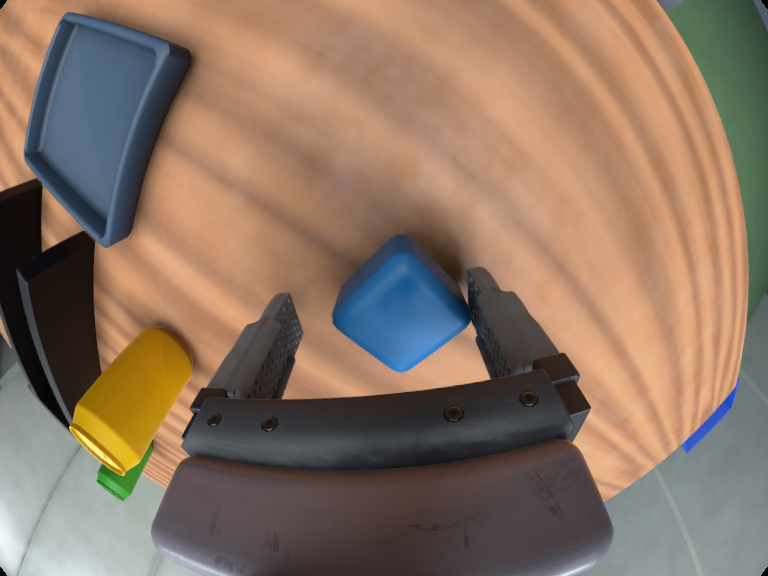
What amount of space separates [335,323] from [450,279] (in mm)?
65

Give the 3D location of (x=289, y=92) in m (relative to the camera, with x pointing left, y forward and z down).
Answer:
(0.049, 0.119, -0.102)

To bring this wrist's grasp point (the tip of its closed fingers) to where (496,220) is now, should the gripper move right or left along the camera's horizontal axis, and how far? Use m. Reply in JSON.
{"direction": "right", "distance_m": 0.066}

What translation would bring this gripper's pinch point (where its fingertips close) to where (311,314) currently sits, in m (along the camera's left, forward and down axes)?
(0.045, 0.027, 0.009)

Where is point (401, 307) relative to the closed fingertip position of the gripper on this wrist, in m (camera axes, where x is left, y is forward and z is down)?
(-0.010, -0.023, 0.001)

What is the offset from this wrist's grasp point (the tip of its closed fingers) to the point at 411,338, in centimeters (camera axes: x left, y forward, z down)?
(-1.6, -1.5, 1.7)

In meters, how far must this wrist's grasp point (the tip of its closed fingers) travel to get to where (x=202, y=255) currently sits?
0.12

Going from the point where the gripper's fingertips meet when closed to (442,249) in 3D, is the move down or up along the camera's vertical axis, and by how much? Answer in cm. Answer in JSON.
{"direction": "up", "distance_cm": 3.0}

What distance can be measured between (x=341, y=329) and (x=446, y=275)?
0.06 metres

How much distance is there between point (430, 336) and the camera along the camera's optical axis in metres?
0.14

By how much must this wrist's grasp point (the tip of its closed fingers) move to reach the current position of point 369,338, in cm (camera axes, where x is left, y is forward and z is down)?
(0.5, -1.5, 1.7)

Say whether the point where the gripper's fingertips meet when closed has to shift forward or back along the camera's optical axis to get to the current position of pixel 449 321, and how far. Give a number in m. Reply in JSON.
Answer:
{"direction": "back", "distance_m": 0.020}

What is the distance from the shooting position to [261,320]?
0.12 meters

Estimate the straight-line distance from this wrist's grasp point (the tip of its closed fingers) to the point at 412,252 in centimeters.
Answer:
3.9

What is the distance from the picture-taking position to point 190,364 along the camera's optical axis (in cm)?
19.0

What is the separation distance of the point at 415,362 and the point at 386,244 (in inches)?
2.50

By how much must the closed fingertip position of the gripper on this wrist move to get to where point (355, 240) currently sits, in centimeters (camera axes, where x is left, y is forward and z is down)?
(1.4, 0.4, -3.5)

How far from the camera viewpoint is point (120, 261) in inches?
6.39

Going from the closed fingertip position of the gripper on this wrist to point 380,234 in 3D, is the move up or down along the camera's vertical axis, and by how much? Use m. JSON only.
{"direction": "up", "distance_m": 0.038}

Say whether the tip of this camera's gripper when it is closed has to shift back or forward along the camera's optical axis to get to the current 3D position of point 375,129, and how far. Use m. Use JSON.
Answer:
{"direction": "back", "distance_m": 0.024}
